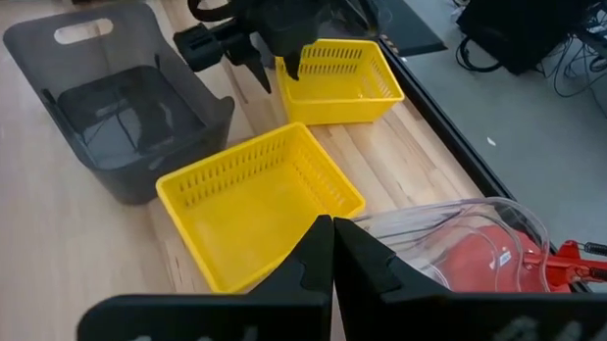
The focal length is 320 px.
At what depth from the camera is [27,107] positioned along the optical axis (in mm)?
345

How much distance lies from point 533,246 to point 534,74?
8.072ft

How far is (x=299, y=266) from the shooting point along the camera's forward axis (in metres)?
0.069

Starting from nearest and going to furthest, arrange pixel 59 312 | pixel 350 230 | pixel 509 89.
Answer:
pixel 350 230 < pixel 59 312 < pixel 509 89

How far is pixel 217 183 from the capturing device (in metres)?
0.316

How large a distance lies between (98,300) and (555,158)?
2.255m

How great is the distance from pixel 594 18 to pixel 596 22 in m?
0.066

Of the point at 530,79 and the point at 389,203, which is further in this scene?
the point at 530,79

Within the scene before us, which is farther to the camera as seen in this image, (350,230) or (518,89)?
(518,89)

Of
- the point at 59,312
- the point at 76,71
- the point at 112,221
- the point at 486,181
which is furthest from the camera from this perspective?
the point at 486,181

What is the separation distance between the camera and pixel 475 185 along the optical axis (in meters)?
0.427

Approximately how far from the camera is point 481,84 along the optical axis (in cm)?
204.7

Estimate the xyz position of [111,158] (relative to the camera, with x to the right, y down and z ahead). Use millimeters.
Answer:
(-203, -13, 335)

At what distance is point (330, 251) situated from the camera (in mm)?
77

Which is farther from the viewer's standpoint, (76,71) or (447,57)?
(447,57)

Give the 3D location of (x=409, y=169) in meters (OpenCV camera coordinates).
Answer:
(0.139, -0.002, 0.418)

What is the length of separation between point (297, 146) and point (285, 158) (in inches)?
0.97

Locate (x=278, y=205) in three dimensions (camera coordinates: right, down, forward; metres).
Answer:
(-0.026, 0.038, 0.344)

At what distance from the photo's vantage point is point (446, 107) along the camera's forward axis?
6.097ft

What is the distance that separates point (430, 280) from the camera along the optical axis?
0.064 m

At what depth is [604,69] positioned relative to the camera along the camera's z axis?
237.1 centimetres

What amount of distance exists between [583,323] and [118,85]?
45.3 cm

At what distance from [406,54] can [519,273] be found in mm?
1968
